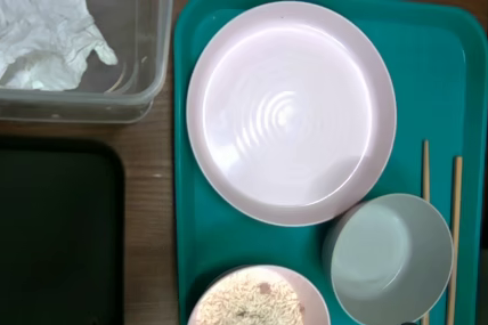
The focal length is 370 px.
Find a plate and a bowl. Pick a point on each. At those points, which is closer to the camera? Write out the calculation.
Plate: pixel (291, 104), depth: about 32.5 cm
Bowl: pixel (388, 245), depth: about 36.5 cm
Comparison: 32.5 < 36.5
Closer to the camera: plate
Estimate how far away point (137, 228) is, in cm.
31.1
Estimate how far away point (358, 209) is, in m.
0.319
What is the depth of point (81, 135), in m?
0.292
